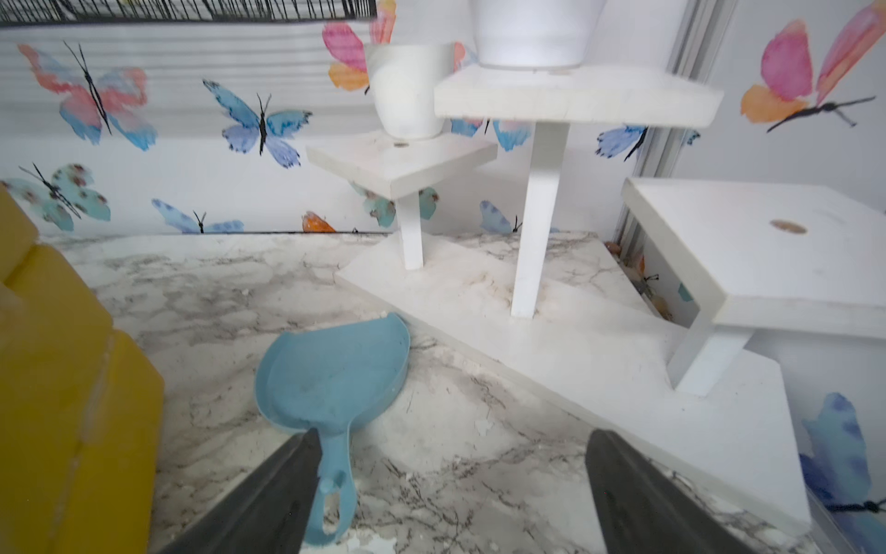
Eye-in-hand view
- Test item: indicate whether the blue dustpan at pixel (330, 374) is located left or right of the gripper.
- Left
- would 0.1 metres of forward travel leave the gripper short of the blue dustpan at pixel (330, 374)
- Yes
